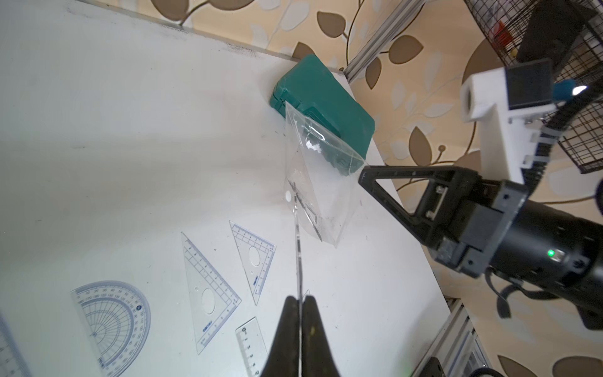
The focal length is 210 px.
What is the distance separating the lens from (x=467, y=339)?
52.2 centimetres

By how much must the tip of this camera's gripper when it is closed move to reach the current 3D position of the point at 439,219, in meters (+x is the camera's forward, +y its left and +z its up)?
(0.080, -0.116, 0.026)

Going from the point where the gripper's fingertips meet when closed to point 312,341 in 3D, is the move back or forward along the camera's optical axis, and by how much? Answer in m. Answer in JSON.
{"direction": "back", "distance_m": 0.027}

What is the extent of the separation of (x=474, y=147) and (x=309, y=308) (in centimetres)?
61.7

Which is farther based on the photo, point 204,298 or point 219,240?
point 219,240

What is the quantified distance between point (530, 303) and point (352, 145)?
0.523 m

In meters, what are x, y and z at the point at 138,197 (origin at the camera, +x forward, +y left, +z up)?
(0.263, 0.204, -0.011)

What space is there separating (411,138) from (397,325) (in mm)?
464

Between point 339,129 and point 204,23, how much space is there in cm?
34.4

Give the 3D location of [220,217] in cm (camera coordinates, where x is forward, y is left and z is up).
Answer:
(30.8, 11.8, -4.1)

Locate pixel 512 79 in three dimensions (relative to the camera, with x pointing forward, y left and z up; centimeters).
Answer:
(16.1, -16.2, 7.8)

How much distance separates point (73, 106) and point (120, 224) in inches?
6.07

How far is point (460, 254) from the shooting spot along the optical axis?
6.01 inches

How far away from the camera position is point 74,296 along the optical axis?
0.674ft

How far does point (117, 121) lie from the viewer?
28.1cm

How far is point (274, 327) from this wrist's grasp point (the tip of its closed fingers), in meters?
0.242

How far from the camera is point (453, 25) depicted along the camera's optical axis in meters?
0.511

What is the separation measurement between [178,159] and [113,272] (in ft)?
0.491

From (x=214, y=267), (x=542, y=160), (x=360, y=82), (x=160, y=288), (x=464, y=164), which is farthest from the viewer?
(x=360, y=82)

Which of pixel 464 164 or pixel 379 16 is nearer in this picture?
pixel 464 164

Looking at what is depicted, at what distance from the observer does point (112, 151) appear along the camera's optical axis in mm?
265

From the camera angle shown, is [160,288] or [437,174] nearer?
[437,174]

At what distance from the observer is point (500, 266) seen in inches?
6.38

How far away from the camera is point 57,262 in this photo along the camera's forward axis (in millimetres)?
208

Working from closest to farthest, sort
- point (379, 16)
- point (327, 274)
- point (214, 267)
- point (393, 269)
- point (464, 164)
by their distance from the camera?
point (214, 267)
point (327, 274)
point (393, 269)
point (464, 164)
point (379, 16)

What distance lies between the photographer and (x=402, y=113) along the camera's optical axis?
24.91 inches

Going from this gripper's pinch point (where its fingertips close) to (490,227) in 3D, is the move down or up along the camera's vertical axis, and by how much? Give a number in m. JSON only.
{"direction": "up", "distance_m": 0.025}
